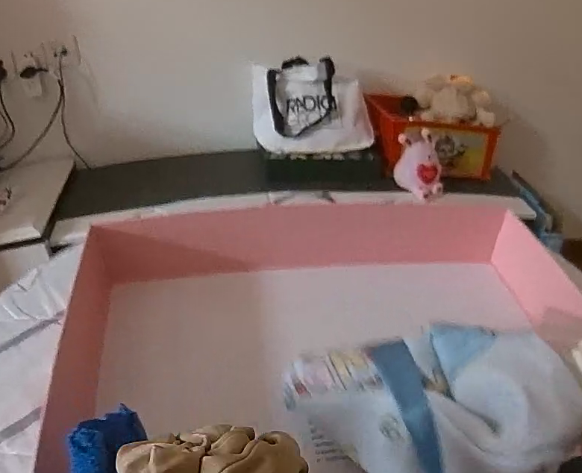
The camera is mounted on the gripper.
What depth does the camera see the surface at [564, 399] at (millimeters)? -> 139 mm
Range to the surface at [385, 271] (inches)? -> 12.5 in
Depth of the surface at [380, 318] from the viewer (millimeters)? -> 275 mm
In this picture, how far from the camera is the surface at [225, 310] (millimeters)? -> 274 mm
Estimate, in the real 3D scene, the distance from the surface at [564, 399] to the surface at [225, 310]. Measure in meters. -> 0.195 m
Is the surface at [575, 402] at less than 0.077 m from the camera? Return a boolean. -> False
